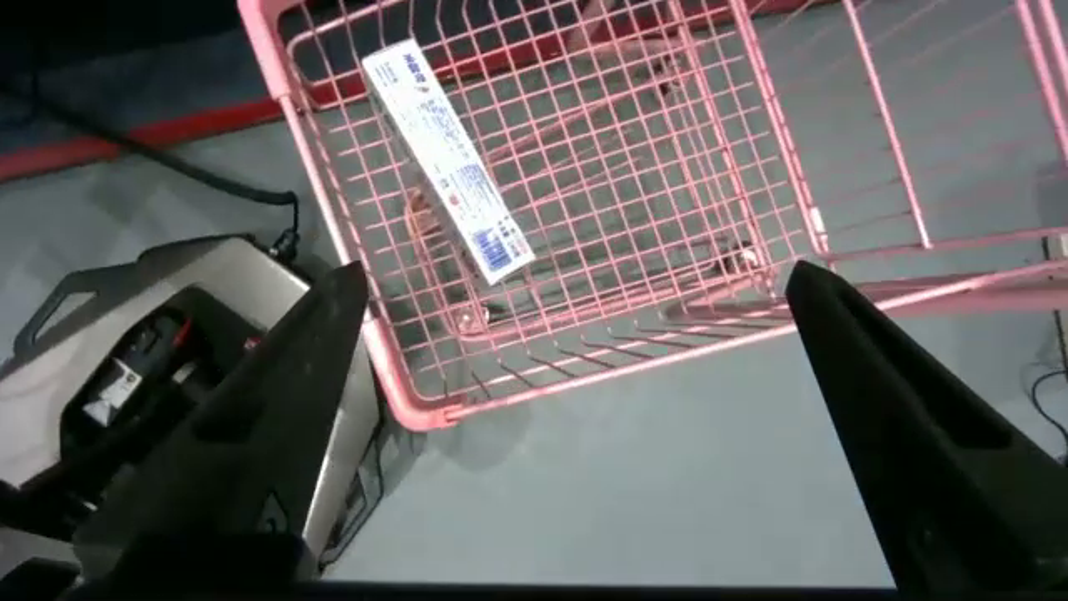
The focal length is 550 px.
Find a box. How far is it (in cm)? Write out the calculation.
Location: (448, 161)
Edges: (384, 48), (510, 274)
Size in pixels = √((510 - 384)² + (274 - 48)²) = 259 px
True size ≈ 19.7 cm
Depth = focal length · true size / size in pixels = 550 · 19.7 / 259 = 41.8 cm
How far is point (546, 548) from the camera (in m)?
1.09
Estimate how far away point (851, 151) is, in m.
1.15
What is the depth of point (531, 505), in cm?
108.2
